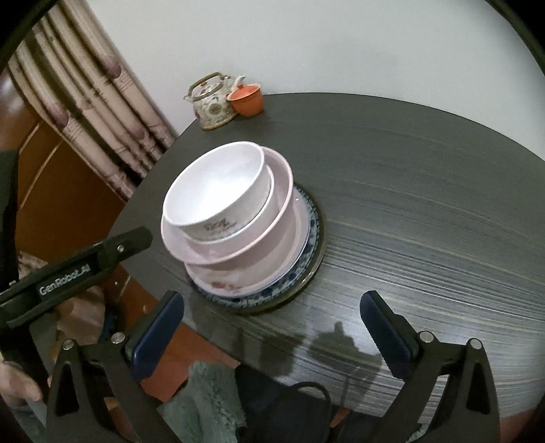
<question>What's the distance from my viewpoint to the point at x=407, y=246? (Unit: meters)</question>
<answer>Approximately 0.221 meters.</answer>
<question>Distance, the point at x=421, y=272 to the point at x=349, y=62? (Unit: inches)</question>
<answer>That's roughly 18.2 inches.</answer>
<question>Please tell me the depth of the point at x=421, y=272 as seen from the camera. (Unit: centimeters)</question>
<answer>About 20.0 centimeters from the camera.</answer>
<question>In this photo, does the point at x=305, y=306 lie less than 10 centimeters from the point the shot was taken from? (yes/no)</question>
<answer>No</answer>
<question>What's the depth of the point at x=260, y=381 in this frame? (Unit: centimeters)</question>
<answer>20.1 centimeters.</answer>
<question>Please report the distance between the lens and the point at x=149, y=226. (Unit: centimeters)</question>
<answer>I'd estimate 39.9 centimeters.</answer>
